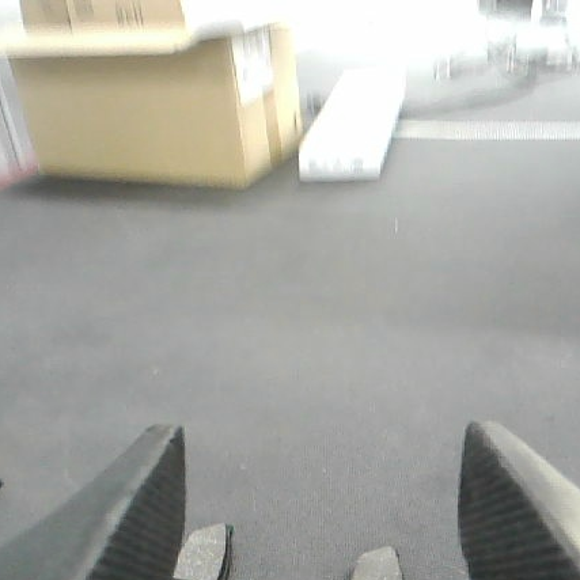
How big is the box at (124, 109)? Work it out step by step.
Physical size ≈ 50.3 cm
Opposite edges: (25, 112), (299, 105)
Apparent size = √((299 - 25)² + (112 - 105)²) = 274 px
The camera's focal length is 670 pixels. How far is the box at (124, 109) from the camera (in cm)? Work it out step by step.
Distance from the camera = focal length · physical size / apparent size = 670 · 50.3 / 274 = 123.0 cm
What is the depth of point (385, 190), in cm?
108.5
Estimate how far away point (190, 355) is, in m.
0.690
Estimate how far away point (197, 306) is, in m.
0.784
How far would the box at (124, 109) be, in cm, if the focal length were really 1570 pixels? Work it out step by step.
Distance from the camera = focal length · physical size / apparent size = 1570 · 50.3 / 274 = 288.2 cm
